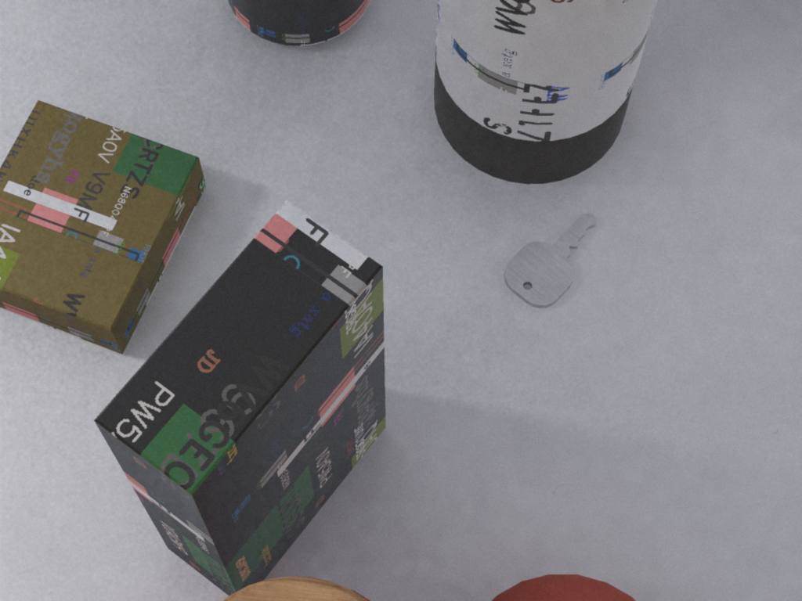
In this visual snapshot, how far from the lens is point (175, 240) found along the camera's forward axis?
0.666 meters

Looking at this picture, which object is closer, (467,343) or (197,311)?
(197,311)

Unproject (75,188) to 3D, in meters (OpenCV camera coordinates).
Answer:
(-0.138, -0.047, 0.650)

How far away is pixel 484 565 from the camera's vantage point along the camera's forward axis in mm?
617

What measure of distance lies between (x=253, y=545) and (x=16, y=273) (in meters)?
0.163

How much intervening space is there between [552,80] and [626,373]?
13.2 cm

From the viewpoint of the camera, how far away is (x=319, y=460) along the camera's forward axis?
572 millimetres

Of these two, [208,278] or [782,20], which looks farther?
[782,20]

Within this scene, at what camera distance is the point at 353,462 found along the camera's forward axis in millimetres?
626

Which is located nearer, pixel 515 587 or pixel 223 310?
pixel 223 310

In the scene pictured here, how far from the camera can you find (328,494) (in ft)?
2.041

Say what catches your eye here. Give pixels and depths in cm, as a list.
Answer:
- key (546,266): 66.5 cm

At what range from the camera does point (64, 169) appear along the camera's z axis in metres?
0.654

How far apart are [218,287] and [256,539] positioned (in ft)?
0.397

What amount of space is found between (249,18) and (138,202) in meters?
0.108

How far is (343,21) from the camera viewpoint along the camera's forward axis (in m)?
0.699

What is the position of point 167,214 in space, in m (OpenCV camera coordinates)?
(-0.098, -0.036, 0.646)

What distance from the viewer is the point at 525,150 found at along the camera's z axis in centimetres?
65.6
